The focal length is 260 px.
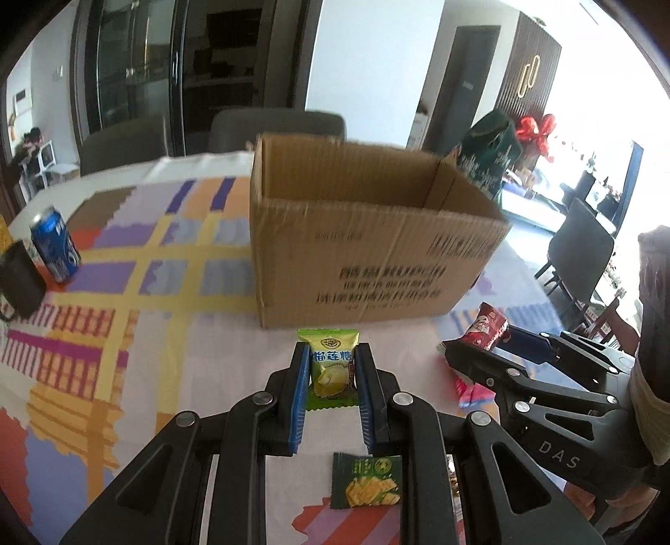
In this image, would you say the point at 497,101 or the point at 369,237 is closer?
the point at 369,237

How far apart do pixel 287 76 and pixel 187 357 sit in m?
1.468

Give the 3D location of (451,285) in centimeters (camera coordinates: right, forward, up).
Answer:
(12.6, 25.1, 0.0)

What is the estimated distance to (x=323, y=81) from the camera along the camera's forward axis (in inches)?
39.05

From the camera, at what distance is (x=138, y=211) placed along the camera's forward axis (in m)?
0.363

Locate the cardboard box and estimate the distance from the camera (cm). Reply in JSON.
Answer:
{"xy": [359, 256], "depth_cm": 19.2}

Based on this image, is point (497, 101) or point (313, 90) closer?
point (313, 90)

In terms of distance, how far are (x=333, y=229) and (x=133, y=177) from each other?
2.010 feet

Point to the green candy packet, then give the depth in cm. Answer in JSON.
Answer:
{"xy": [329, 366], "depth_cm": 11.4}

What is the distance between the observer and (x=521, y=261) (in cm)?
43.6

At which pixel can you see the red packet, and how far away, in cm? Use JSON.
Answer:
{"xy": [485, 326], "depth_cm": 14.2}

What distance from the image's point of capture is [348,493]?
0.520 feet

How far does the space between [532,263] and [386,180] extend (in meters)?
2.330

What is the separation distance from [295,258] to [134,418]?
21.7 cm

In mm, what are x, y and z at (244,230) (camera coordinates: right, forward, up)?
(-129, 359, 80)

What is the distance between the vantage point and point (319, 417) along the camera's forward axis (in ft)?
0.682

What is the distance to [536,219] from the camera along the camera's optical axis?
7.072ft

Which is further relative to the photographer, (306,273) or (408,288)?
(408,288)

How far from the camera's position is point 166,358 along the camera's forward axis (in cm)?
21.4

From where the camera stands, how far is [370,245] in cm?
18.5
